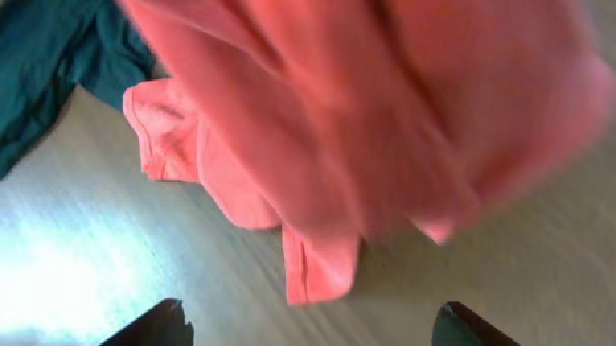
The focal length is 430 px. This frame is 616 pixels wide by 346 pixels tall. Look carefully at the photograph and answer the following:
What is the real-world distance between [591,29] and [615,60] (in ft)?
0.109

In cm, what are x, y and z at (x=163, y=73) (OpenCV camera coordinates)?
(-16.9, -11.7, 50.0)

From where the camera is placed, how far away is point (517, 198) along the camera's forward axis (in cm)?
31.1

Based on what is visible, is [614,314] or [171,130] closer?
[614,314]

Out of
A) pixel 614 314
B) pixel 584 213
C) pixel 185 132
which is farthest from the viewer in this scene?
pixel 185 132

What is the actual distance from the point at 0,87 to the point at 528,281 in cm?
66.2

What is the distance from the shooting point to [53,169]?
0.506 m

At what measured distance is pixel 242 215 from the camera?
0.374 meters

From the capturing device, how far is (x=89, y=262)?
1.420 ft

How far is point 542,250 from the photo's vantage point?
0.293 metres

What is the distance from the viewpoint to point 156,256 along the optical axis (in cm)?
40.5

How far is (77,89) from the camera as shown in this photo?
54.9 centimetres

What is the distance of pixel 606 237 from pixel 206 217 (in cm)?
31.6

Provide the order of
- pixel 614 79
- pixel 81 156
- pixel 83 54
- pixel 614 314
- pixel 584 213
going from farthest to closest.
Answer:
pixel 83 54, pixel 81 156, pixel 614 79, pixel 584 213, pixel 614 314

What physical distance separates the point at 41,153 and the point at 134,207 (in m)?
0.183

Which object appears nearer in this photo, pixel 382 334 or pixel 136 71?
pixel 382 334

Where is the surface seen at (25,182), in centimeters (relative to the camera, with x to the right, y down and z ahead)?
(-34.1, 1.2, 51.5)

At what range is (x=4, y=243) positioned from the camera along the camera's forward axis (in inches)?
19.22

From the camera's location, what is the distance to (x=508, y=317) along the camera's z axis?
28.5 centimetres

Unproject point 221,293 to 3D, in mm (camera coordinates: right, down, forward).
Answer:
(-74, 103, 367)

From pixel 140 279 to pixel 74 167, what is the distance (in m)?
0.180

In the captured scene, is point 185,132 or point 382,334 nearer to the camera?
point 382,334

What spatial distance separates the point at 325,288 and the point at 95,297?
234 millimetres
